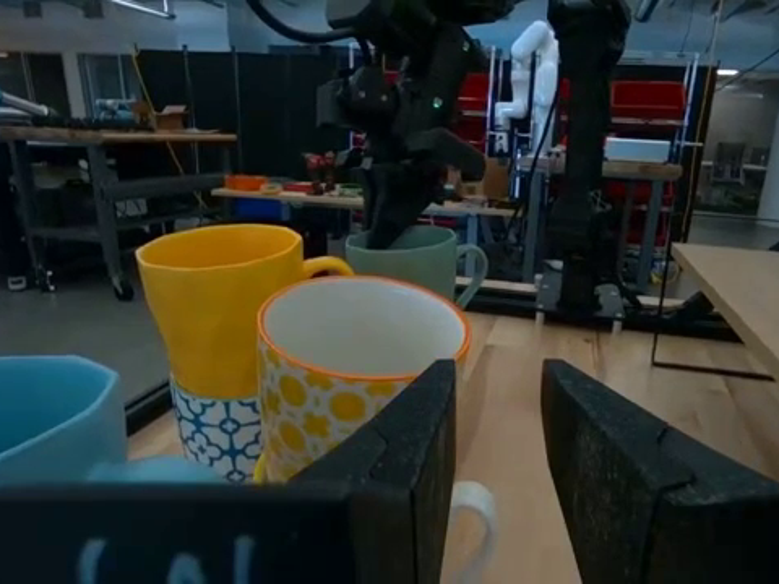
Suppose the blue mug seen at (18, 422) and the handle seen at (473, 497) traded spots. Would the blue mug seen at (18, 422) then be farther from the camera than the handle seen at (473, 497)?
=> yes
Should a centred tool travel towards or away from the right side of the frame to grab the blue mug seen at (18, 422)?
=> away from
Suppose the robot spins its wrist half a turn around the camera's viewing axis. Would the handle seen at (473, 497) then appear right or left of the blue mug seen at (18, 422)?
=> left
